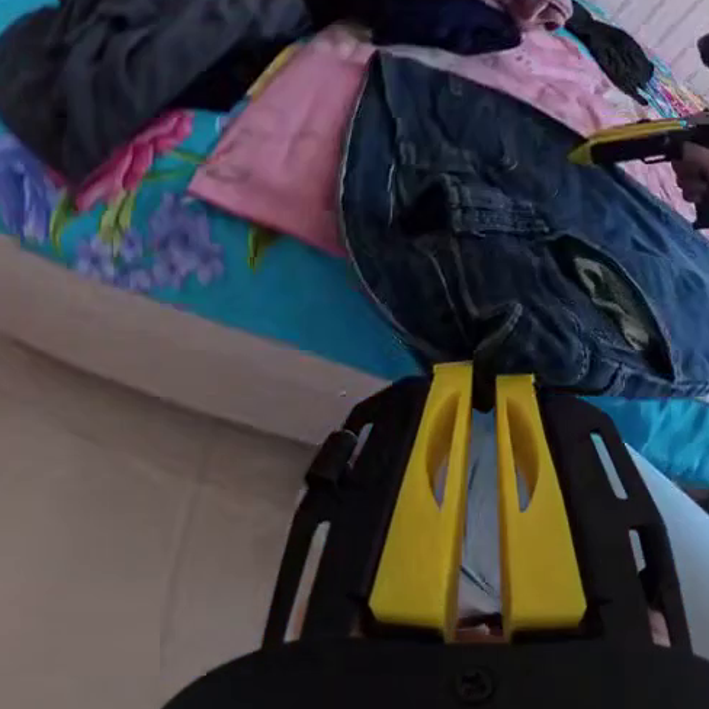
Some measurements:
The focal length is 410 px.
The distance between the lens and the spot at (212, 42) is 31.8 centimetres.
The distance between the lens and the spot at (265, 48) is 37.9 centimetres.
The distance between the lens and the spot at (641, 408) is 36.7 centimetres.
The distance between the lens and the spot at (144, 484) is 79.7 centimetres.
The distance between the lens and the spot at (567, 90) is 58.7 centimetres.
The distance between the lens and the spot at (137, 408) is 85.1 centimetres.
